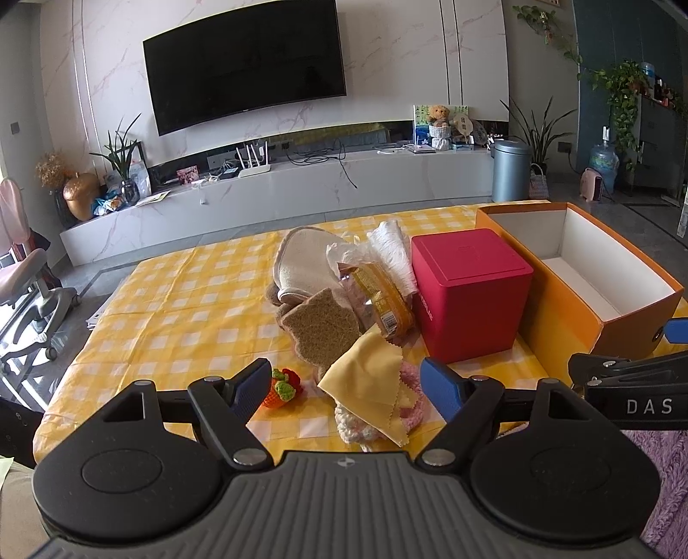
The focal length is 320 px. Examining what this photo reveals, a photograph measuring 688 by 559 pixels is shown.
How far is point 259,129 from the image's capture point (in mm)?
1820

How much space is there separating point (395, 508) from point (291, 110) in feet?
6.88

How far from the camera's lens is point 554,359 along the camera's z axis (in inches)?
12.56

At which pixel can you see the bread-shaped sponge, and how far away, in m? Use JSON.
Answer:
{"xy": [323, 327], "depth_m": 0.334}

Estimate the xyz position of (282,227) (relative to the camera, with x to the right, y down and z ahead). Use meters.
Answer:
(-0.369, -0.347, 1.820)

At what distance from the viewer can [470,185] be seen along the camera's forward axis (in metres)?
1.90

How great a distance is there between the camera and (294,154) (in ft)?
6.34

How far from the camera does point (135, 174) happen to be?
1781mm

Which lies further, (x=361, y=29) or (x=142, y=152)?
(x=142, y=152)

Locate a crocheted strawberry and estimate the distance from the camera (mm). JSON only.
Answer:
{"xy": [284, 387], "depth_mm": 328}

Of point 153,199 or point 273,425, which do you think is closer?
point 273,425

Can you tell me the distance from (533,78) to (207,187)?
2.43 m

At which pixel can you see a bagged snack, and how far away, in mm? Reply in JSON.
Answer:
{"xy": [379, 296], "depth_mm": 383}

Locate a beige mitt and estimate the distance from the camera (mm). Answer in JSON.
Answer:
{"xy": [301, 262], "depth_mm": 423}

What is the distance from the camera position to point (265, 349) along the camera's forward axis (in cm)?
42.9

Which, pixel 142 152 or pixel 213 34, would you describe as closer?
pixel 213 34

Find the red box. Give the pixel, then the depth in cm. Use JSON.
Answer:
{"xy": [469, 292], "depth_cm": 31.6}

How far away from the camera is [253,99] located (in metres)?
1.63

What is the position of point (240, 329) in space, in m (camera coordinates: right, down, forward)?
(-0.161, 0.064, 0.469)

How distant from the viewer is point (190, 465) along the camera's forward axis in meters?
0.05

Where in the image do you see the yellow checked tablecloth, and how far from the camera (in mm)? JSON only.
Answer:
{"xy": [181, 296], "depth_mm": 563}

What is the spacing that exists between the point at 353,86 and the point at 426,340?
1.86 metres

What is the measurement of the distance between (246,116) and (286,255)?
1774 millimetres
